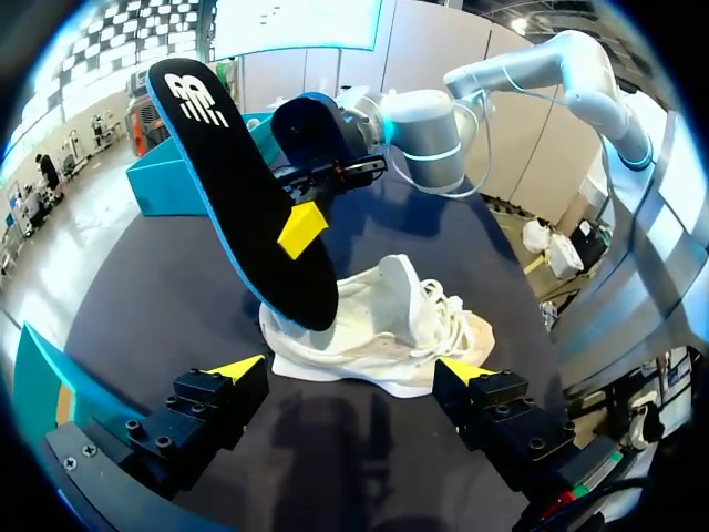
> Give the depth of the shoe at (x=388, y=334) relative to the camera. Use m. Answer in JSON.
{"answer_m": 0.186}
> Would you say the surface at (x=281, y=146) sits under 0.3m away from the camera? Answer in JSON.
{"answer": true}
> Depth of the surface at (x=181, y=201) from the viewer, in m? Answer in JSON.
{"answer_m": 0.394}
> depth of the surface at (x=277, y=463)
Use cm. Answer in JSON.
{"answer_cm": 18.5}
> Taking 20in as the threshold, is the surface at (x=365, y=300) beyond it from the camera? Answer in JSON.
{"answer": false}
